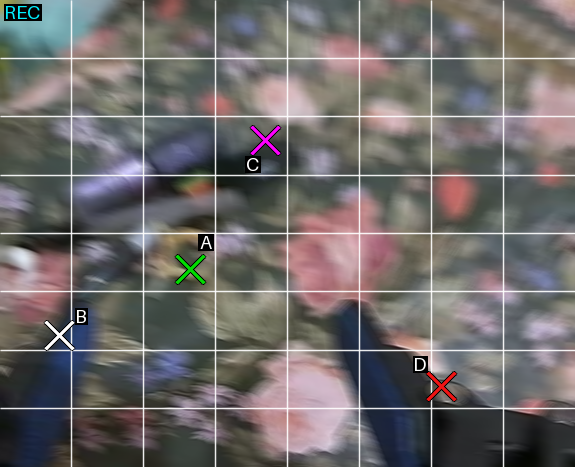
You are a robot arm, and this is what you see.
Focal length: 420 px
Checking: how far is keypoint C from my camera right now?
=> Around 256 mm.
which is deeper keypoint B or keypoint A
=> It's keypoint A.
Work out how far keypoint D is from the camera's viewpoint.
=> Roughly 81 mm.
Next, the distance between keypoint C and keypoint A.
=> I'd say 101 mm.
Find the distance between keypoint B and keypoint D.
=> It's about 85 mm.
